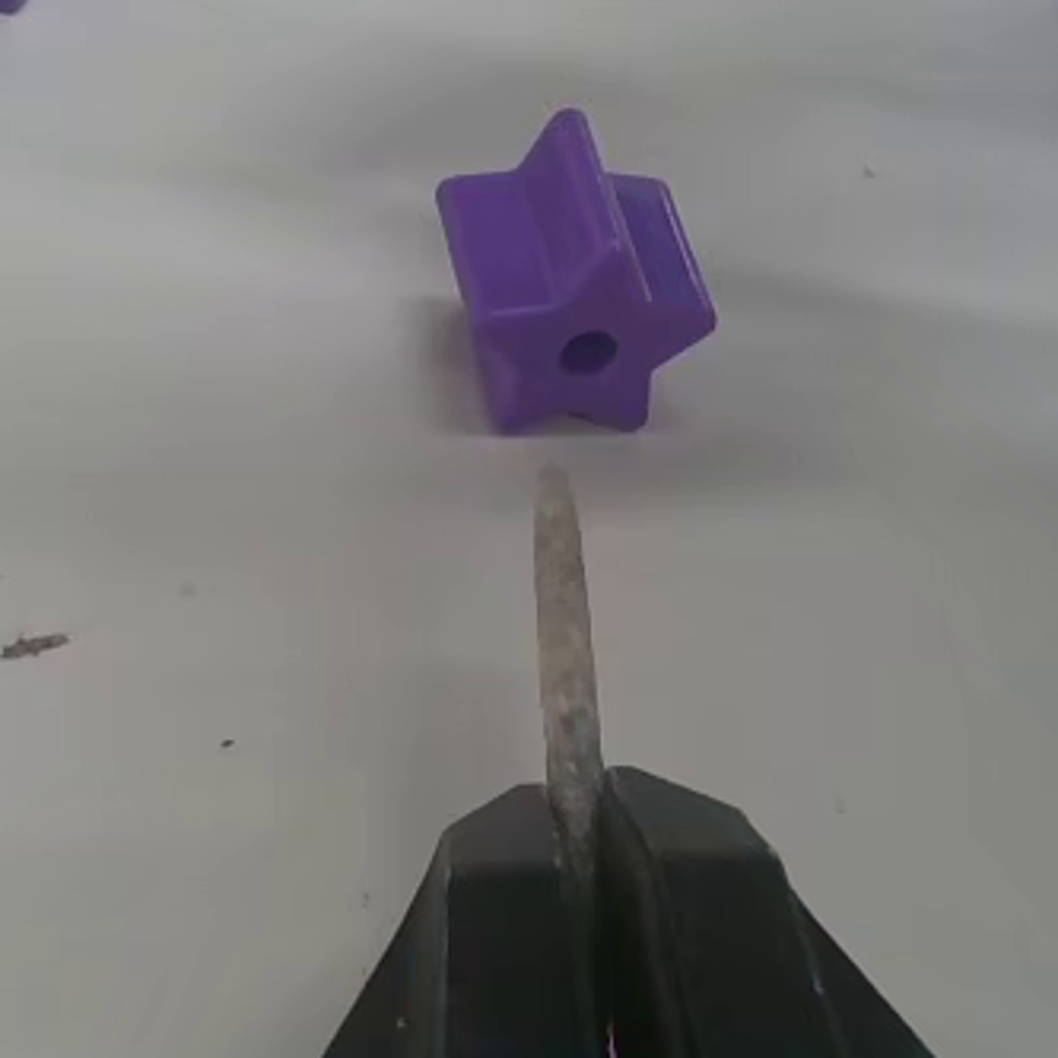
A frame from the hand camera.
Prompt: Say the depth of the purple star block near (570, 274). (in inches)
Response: ~6.0 in

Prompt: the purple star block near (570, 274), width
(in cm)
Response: ~3.1 cm

